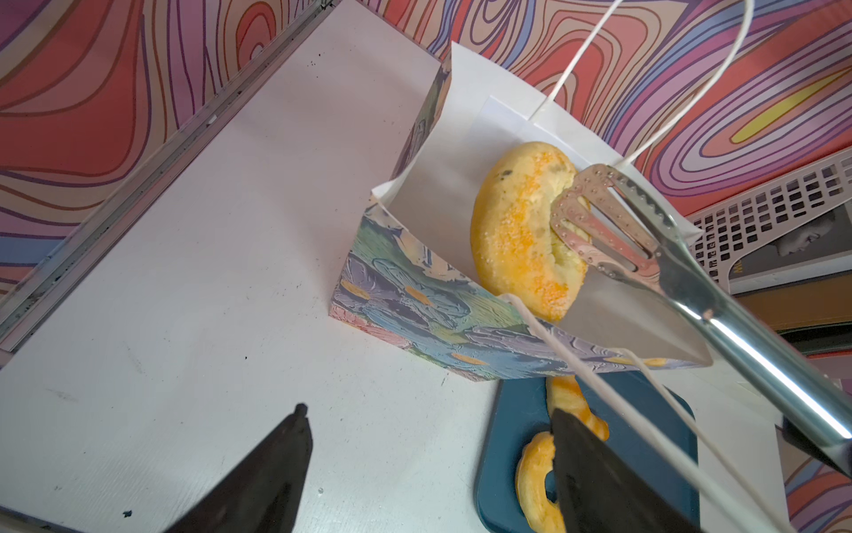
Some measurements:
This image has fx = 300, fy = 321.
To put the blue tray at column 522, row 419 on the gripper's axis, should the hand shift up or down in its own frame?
Down.
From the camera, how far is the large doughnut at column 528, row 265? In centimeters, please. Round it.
16 cm.
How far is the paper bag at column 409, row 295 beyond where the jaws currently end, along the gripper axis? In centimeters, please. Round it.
8 cm.
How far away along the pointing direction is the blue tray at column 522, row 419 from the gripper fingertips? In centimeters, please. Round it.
20 cm.
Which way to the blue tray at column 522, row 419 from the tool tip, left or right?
Right.
